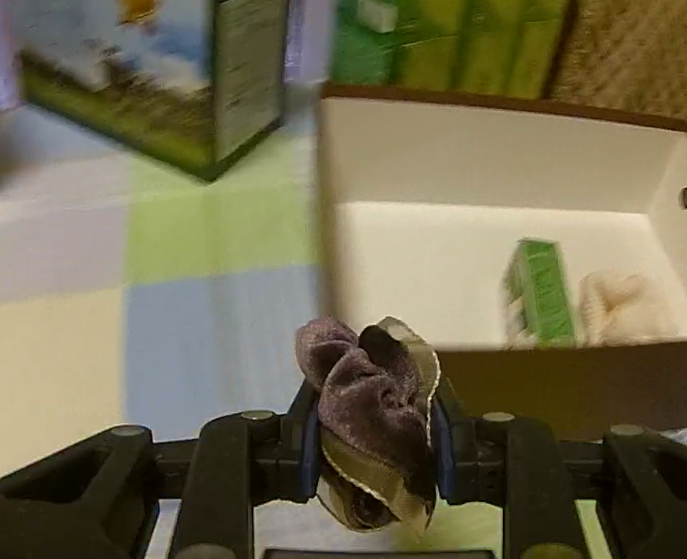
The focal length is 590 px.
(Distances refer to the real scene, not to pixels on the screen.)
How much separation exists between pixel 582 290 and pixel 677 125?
0.198m

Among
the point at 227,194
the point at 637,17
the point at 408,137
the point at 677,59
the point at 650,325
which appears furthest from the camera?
the point at 677,59

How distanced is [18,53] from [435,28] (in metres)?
0.430

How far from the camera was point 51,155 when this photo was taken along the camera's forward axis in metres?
0.521

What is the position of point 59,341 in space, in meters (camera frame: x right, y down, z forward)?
(-0.202, 0.045, 0.385)

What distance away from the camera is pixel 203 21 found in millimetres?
401

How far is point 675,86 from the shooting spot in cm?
74.5

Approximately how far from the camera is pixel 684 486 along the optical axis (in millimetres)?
79

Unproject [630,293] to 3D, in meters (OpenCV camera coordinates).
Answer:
(0.212, 0.012, 0.404)

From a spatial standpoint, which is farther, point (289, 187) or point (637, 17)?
point (637, 17)

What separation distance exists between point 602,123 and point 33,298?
487 mm

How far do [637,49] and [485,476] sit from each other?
2.515ft

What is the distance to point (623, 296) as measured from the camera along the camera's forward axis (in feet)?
1.338

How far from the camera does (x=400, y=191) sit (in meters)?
0.512

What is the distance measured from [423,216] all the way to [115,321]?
0.272 m

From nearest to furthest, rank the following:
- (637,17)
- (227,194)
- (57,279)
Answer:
(57,279) < (227,194) < (637,17)

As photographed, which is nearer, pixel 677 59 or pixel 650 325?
pixel 650 325

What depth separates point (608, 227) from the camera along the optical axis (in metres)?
0.531

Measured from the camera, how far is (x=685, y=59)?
719mm

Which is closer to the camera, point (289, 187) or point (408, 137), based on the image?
point (408, 137)

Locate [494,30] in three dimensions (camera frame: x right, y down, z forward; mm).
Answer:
(143, -238, 518)

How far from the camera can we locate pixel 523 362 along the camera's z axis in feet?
0.918

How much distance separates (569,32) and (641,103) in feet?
0.677
